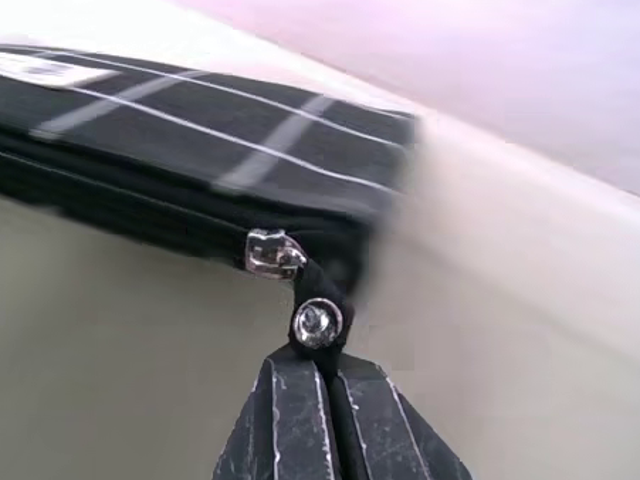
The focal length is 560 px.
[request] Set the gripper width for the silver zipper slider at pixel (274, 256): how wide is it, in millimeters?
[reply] ~11 mm
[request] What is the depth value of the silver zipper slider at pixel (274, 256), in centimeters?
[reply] ~9.5 cm
